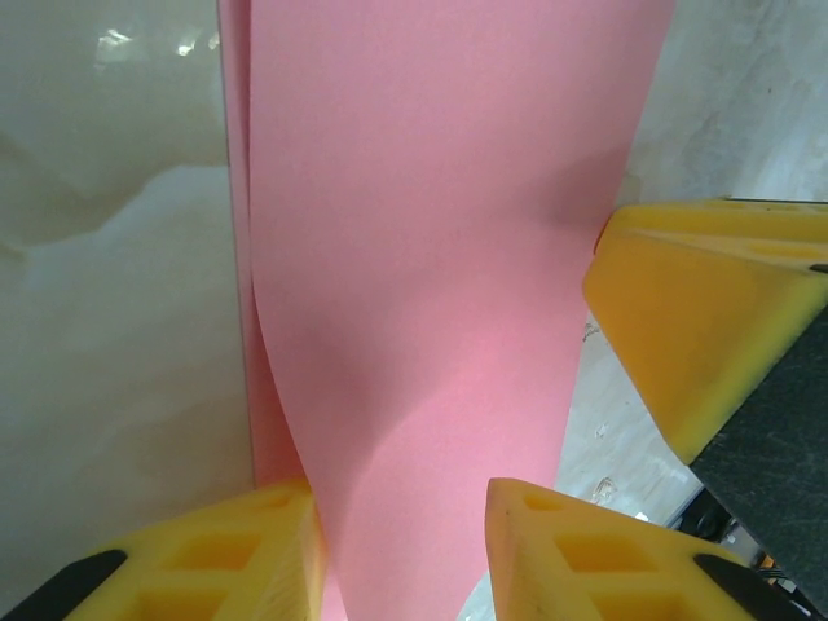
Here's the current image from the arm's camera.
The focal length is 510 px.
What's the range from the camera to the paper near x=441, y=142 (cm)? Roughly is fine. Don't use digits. Nine centimetres.
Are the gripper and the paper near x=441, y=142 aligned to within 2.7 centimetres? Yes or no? No.
